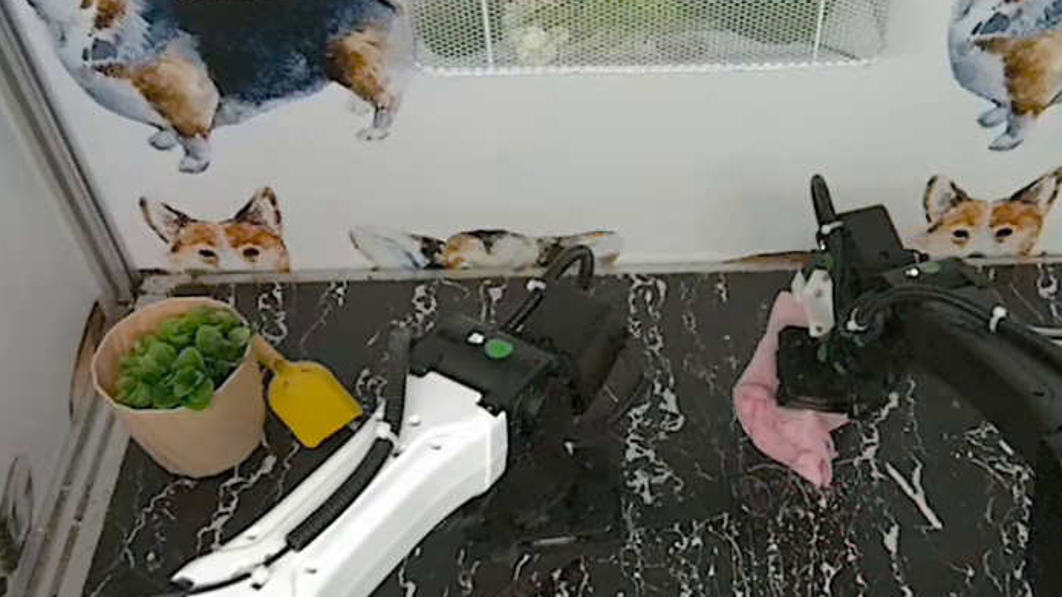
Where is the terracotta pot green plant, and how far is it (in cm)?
(185, 378), 96.6 cm
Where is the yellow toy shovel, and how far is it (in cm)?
(314, 407), 111.8 cm
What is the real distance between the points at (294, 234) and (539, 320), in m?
0.630
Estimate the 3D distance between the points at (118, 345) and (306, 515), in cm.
61.5
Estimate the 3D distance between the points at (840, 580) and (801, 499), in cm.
8.9
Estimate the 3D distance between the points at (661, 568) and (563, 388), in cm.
41.3
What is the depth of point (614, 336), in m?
0.727
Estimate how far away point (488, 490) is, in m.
0.617
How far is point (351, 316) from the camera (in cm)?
121.1
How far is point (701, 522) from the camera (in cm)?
103.9
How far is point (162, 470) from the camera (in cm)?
107.2
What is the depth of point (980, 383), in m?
0.744
